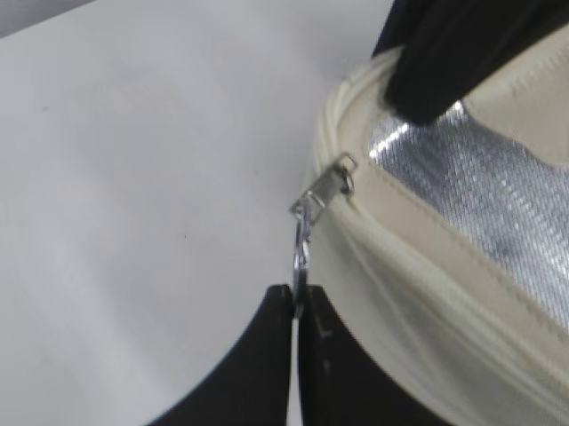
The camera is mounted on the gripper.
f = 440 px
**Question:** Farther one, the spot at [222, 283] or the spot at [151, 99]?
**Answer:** The spot at [151, 99] sits farther back.

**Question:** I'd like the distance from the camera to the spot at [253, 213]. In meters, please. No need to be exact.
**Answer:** I'd say 0.25 m.

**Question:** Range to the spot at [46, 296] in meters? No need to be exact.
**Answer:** Roughly 0.23 m.

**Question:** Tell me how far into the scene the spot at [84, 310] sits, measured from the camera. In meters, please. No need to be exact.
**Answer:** Somewhere near 0.22 m.

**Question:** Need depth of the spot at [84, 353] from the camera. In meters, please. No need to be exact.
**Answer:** Roughly 0.21 m.

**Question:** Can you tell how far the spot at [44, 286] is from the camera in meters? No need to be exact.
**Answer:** It's roughly 0.23 m from the lens.

